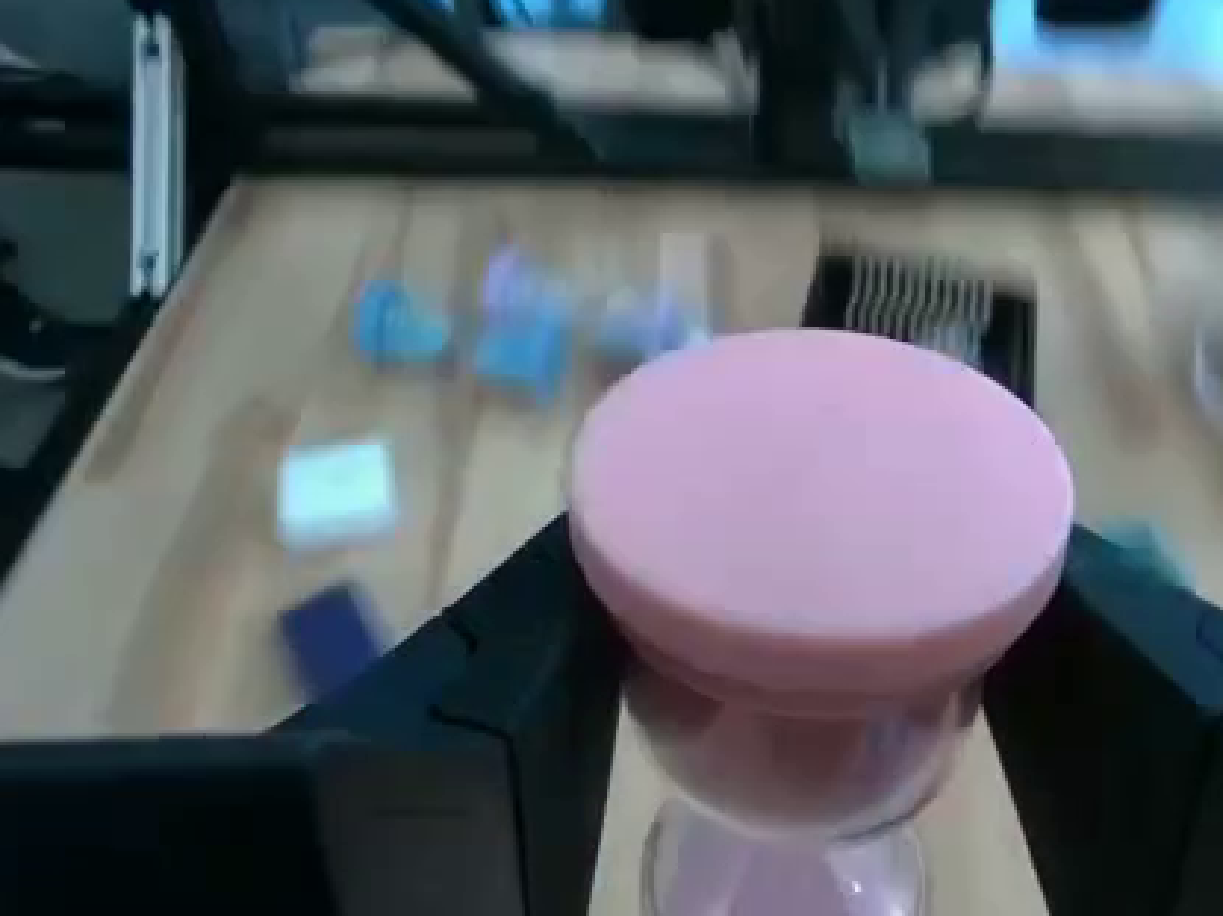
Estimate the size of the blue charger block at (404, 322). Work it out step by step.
Real size: about 4.7 cm
Endpoints: (352, 322), (446, 322)
Size in pixels = 446 - 352 = 94 px
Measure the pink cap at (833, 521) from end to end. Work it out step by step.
Real size: about 3.9 cm
Endpoints: (573, 521), (1068, 521)
Size in pixels = 1068 - 573 = 495 px
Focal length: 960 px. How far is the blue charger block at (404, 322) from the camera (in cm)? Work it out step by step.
Distance from the camera = focal length * real size / size in pixels = 960 * 4.7 / 94 = 48.0 cm
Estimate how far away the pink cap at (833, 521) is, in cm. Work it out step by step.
Distance from the camera = focal length * real size / size in pixels = 960 * 3.9 / 495 = 7.6 cm
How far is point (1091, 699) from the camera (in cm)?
7.2
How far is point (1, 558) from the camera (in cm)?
41.3
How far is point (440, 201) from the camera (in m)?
0.595
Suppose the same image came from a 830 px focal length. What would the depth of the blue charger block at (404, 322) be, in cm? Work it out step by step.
Distance from the camera = focal length * real size / size in pixels = 830 * 4.7 / 94 = 41.5 cm
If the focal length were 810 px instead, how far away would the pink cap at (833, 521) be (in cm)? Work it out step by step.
Distance from the camera = focal length * real size / size in pixels = 810 * 3.9 / 495 = 6.4 cm
